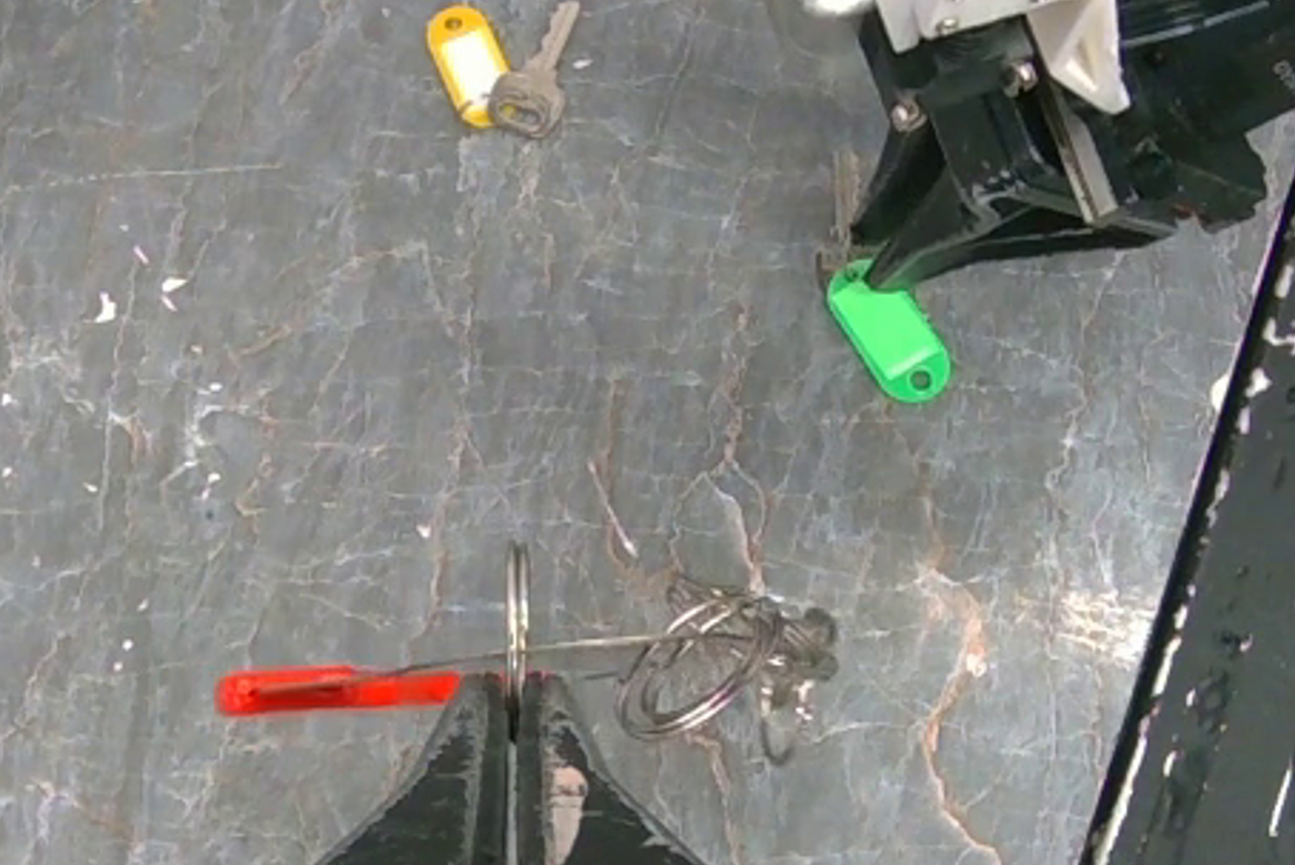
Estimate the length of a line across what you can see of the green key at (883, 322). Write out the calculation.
Physical size ≈ 4.6 cm
Edge pixels: (848, 269), (932, 395)
Apparent size = sqrt((932 - 848)^2 + (395 - 269)^2) = 151 px
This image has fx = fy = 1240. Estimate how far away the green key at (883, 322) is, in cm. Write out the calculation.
Depth = focal length * physical size / apparent size = 1240 * 4.6 / 151 = 37.8 cm
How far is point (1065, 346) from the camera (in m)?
0.371
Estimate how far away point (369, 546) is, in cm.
39.2
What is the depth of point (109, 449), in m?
0.414
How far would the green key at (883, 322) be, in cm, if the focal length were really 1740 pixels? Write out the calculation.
Depth = focal length * physical size / apparent size = 1740 * 4.6 / 151 = 53.0 cm
